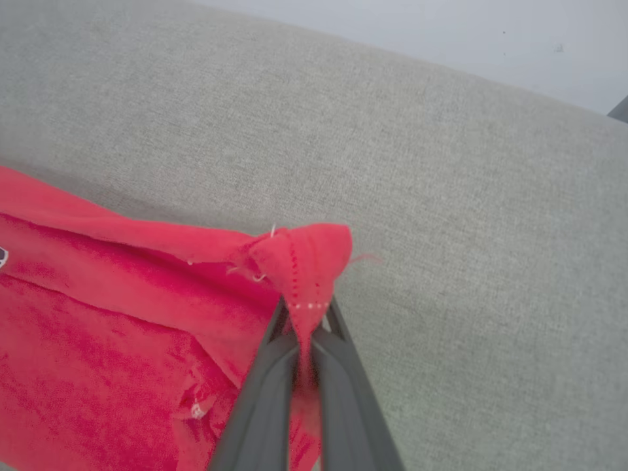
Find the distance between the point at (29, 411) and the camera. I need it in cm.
around 16.8 centimeters
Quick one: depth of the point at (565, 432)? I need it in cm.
around 18.5 centimeters
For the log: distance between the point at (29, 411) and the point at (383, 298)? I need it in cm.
around 21.6 centimeters
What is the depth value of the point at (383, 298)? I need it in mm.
around 204 millimeters
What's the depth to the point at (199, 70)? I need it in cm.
around 26.9 centimeters
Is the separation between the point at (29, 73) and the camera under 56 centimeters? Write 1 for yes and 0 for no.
1
